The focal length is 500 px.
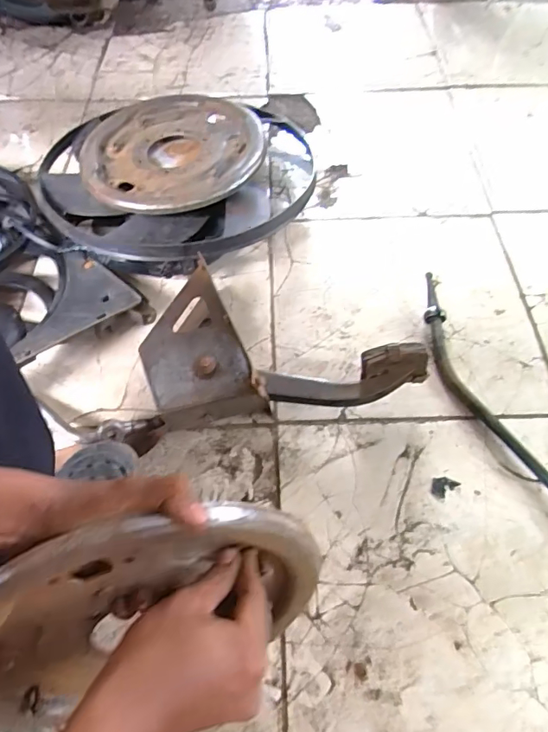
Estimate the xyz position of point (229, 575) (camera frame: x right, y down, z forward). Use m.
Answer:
(-0.033, 0.154, 0.365)

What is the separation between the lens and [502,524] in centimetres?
58.7

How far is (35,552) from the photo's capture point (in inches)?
12.24

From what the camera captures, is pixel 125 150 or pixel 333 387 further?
pixel 125 150

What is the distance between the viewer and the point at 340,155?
927 millimetres

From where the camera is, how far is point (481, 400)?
0.670 meters

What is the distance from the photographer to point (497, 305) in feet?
2.432

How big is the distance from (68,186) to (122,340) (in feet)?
0.879

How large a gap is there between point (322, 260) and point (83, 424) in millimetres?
444

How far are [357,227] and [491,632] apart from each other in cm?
61.5

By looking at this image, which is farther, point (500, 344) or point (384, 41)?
point (384, 41)

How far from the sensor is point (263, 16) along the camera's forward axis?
1.153 meters

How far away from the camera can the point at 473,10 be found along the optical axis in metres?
1.089

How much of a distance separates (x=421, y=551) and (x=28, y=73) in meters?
1.237

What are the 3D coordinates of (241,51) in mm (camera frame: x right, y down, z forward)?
(-71, -690, 1090)

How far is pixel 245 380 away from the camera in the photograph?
619 mm

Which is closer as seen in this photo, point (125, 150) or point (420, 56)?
point (125, 150)

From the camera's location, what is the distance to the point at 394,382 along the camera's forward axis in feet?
2.002

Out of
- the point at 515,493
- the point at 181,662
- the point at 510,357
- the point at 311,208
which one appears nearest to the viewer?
the point at 181,662

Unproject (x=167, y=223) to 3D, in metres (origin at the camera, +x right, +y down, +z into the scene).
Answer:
(-0.159, -0.212, 0.739)

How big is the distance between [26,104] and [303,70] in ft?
1.942

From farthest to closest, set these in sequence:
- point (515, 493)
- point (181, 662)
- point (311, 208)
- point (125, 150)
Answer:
point (311, 208) → point (125, 150) → point (515, 493) → point (181, 662)

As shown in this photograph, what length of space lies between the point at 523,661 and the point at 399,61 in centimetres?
106.3
